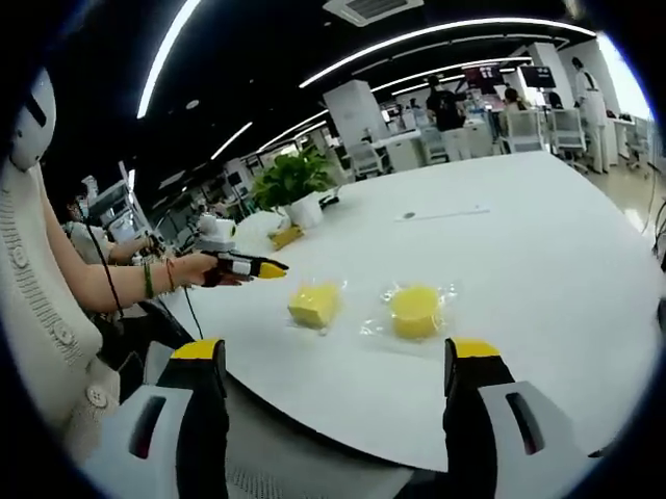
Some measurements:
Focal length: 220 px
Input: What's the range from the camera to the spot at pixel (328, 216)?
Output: 0.958 m
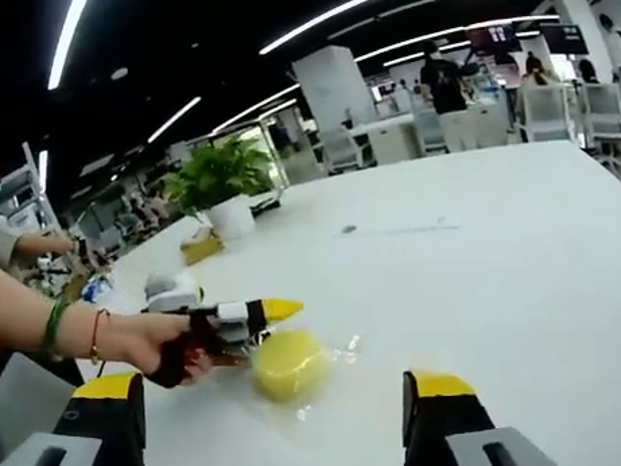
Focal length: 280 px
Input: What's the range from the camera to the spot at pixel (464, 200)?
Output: 0.568 m
